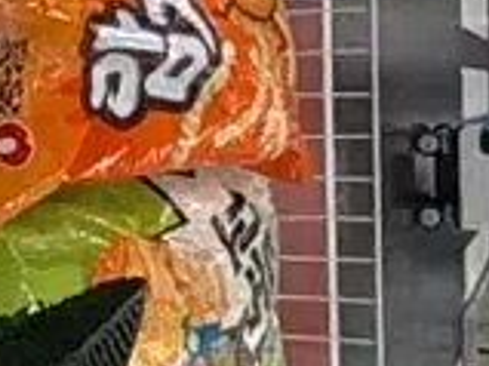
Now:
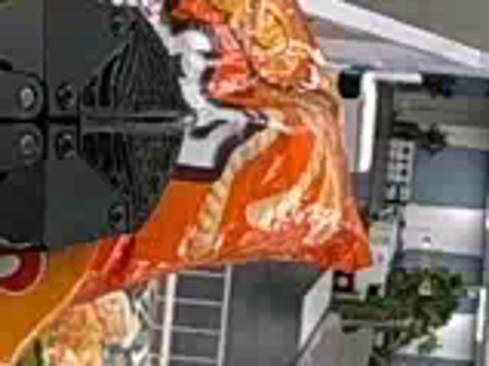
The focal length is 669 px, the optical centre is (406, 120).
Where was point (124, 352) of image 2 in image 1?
[229, 333]
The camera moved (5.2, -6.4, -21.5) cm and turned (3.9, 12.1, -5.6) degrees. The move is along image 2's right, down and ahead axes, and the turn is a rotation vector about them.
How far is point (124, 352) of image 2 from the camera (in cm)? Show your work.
In image 1: (229, 333)
Lens distortion: small
Without the rotation = (229, 333) rotated by (-3.9, -12.1, 5.6) degrees = (34, 378)
Parallax in x = 34 − 124 = -90 px
Pixels from centre = 34 − 406 = -372 px
Depth = (focal length × move right − pixels from centre × move ahead) ÷ parallax = (669 × 5.2 − (-372) × (-21.5)) ÷ (-90) = (3478.8 − 7998) ÷ (-90) = -4519.2 ÷ (-90) = 50.2 cm
